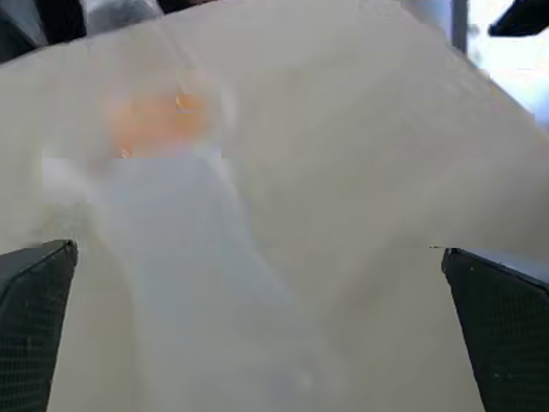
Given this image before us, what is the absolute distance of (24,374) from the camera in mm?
70

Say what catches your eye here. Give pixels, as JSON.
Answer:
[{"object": "bottle", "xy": [192, 311]}]

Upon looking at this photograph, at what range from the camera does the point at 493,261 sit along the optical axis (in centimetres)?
9.0

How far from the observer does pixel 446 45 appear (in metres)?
0.532

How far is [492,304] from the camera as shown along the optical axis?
0.089 metres

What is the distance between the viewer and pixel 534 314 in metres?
0.077

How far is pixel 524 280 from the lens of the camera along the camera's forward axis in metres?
0.080

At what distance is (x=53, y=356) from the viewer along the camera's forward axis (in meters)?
0.084
